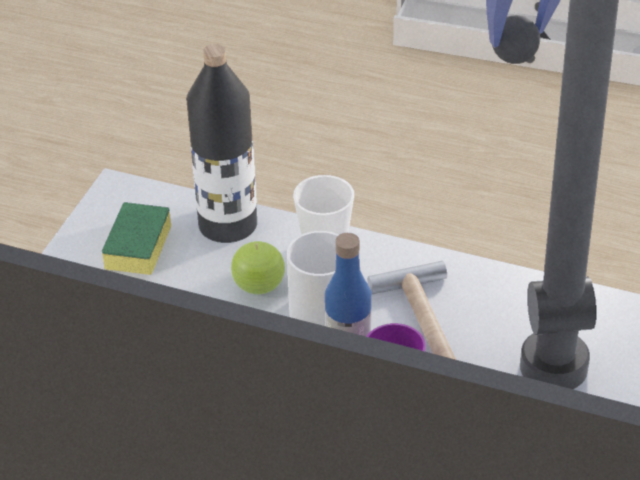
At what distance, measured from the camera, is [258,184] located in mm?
3733

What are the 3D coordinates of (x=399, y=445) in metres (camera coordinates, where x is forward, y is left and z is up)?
(1.330, -0.069, -0.178)

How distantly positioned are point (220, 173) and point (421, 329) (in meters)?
0.355

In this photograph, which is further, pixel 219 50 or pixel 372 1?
pixel 372 1

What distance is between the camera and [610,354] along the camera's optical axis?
2.060 m

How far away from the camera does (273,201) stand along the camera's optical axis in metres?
3.686

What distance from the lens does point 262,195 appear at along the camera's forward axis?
12.149 feet

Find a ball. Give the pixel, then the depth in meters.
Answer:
(518, 40), 2.068 meters

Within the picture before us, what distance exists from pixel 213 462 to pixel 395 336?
56.0 centimetres

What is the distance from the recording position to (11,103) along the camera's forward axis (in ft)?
13.095

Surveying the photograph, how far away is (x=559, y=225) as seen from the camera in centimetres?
185.1

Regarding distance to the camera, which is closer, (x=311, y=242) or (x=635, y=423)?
(x=635, y=423)

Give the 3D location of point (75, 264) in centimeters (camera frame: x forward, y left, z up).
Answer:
(135.6, 21.6, -2.2)

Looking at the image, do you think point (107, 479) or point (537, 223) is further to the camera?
point (537, 223)

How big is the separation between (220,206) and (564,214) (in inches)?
22.09

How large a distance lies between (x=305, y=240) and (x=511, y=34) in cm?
39.4

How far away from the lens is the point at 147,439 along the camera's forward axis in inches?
57.50

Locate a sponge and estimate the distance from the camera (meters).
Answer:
(136, 238), 2.193 meters

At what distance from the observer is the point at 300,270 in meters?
2.032
